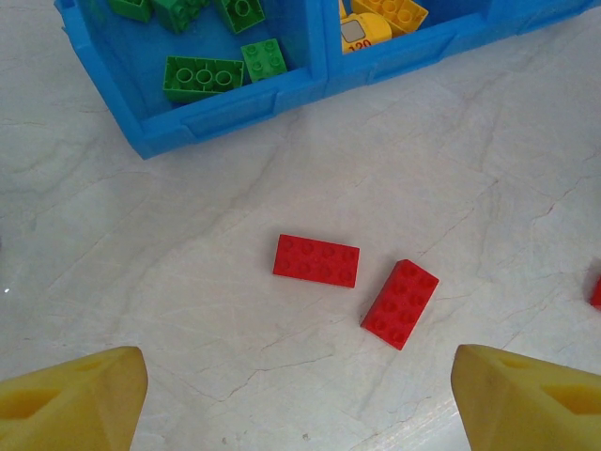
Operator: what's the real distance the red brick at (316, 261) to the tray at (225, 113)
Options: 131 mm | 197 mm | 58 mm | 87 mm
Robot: 131 mm
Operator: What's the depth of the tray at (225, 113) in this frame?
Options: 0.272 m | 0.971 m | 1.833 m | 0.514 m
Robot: 0.272 m
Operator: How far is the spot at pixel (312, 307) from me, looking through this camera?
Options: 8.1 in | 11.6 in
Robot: 11.6 in
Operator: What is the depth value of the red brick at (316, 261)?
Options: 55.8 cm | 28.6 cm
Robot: 28.6 cm
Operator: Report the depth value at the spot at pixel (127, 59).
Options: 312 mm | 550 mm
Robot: 312 mm
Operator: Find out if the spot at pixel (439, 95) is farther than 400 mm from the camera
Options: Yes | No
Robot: No
